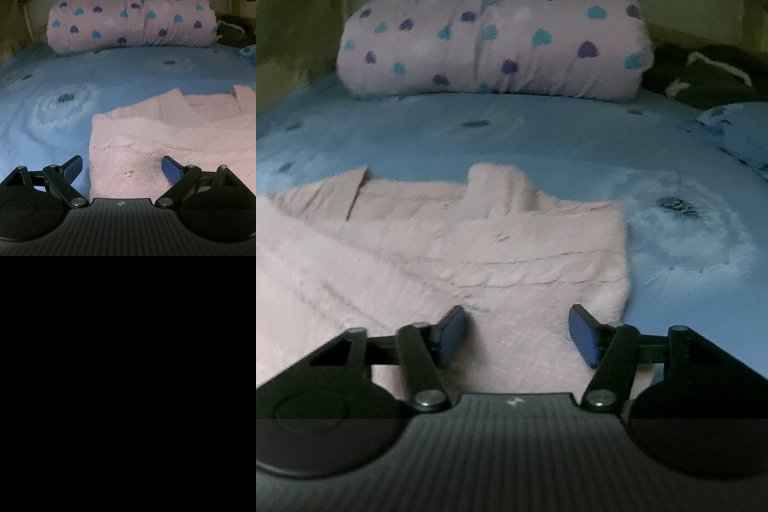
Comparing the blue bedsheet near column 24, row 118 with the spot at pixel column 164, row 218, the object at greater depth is the blue bedsheet near column 24, row 118.
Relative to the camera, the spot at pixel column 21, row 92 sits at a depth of 16 inches.
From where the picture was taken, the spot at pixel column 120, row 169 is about 6 inches away.
